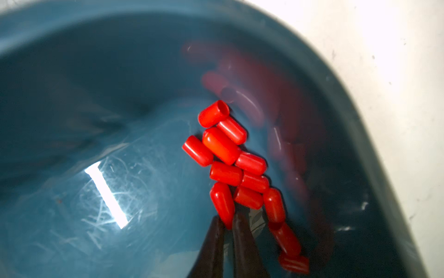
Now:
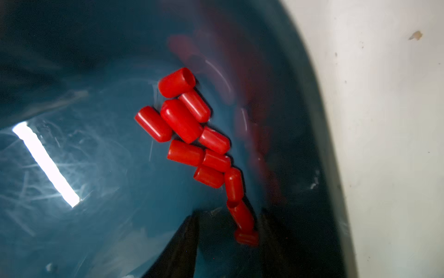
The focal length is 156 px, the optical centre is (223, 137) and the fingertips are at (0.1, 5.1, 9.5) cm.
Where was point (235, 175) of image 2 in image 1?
[274, 196]
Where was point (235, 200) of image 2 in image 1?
[277, 222]
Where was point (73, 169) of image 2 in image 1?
[133, 196]
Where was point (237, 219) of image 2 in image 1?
[282, 243]
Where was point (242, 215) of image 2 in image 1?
[286, 238]
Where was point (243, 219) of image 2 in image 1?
[288, 243]
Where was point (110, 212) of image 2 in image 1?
[162, 234]
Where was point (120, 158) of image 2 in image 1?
[168, 184]
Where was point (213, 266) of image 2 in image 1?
out of view
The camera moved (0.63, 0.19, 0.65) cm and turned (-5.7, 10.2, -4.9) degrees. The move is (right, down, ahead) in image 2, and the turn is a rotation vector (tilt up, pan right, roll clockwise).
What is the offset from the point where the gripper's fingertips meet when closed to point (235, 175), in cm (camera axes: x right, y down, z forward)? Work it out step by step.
Same point in image 1: (274, 196)
Lens distortion: small
With the camera's turn undone = (274, 196) rotated by (5.7, -10.2, 4.9) degrees = (239, 180)
Shift in y = 180 − 175 = 5 px, too small to triangulate
Depth ≈ 10.1 cm
Right of the camera ≈ 0.8 cm
Down from the camera ≈ 2.3 cm
From the fingertips = (right, down, depth) − fingertips = (0.8, 2.3, 10.1) − (0.1, 5.1, 9.5) = (0.7, -2.8, 0.6) cm
Between the fingers? no
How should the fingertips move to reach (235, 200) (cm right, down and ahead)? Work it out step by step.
Same point in image 1: (277, 222)
Lens distortion: small
With the camera's turn undone = (277, 222) rotated by (5.7, -10.2, 4.9) degrees = (240, 203)
Shift in x = 240 − 235 = 5 px, too small to triangulate
Depth ≈ 10.4 cm
Right of the camera ≈ 0.8 cm
Down from the camera ≈ 3.9 cm
From the fingertips = (right, down, depth) − fingertips = (0.8, 3.9, 10.4) − (0.1, 5.1, 9.5) = (0.7, -1.2, 0.9) cm
Between the fingers? maybe
